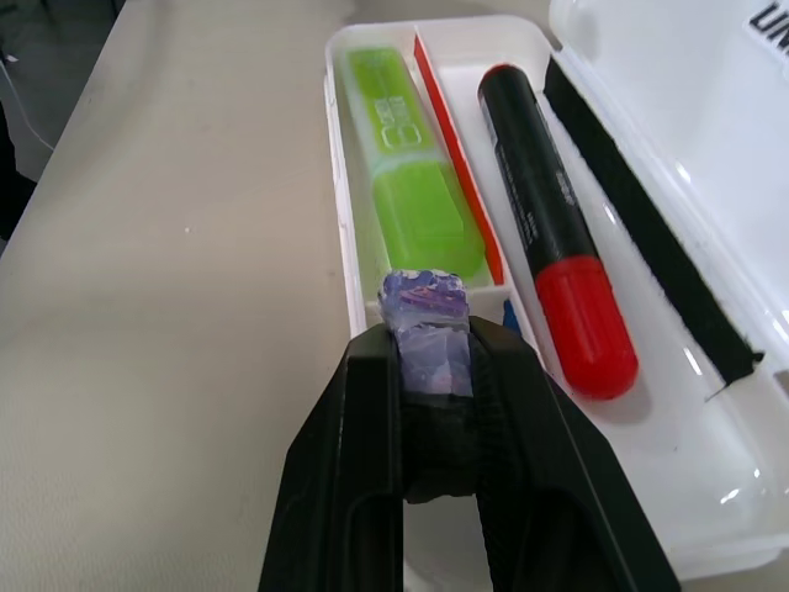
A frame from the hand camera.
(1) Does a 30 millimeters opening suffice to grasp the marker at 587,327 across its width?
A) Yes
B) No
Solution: A)
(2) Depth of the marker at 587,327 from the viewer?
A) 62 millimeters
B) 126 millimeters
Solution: B)
